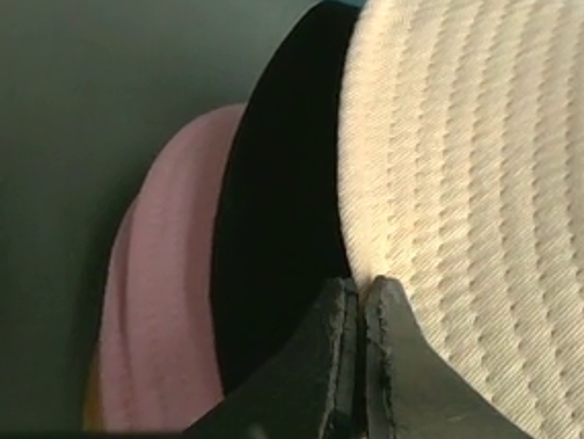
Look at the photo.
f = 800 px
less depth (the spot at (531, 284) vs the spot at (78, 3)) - The spot at (531, 284).
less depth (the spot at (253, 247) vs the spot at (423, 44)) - The spot at (423, 44).
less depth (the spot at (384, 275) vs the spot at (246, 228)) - The spot at (384, 275).
